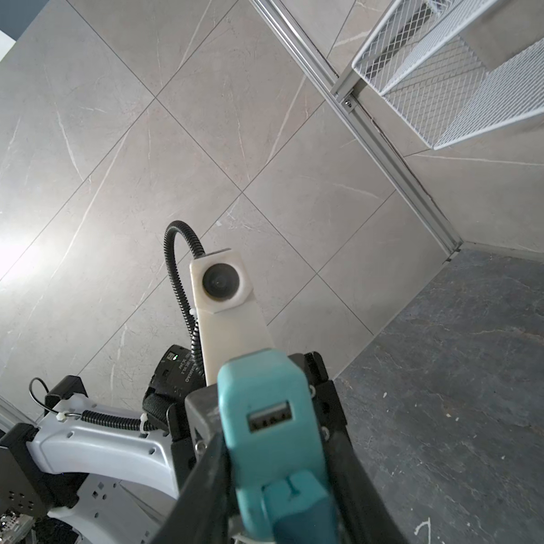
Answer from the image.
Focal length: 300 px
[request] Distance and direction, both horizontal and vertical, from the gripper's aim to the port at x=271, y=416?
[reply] left: 0.2 cm, up: 1.7 cm
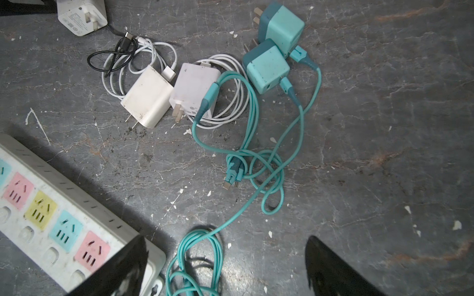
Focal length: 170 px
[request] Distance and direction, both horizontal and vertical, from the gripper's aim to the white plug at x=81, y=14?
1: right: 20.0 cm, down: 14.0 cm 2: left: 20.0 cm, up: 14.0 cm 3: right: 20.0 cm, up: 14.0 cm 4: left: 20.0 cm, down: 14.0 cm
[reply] 2: left: 20.0 cm, up: 14.0 cm
